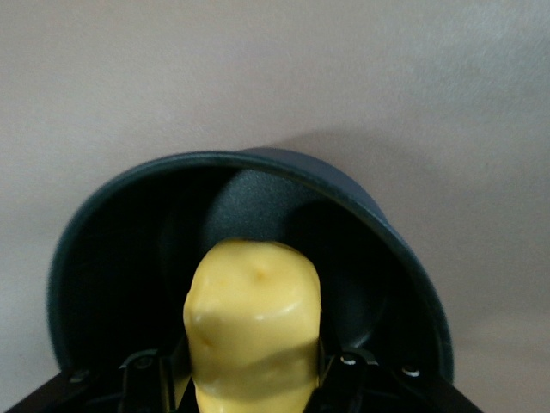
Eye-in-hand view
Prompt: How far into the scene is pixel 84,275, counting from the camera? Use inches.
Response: about 5.9 inches

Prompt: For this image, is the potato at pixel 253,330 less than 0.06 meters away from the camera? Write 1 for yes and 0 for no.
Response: 0

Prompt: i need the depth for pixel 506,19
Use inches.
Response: about 6.3 inches

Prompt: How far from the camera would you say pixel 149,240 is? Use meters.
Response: about 0.190 meters

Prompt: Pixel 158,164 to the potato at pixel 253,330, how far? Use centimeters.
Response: about 7.0 centimeters

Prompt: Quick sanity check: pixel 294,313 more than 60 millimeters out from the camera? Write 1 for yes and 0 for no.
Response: 1

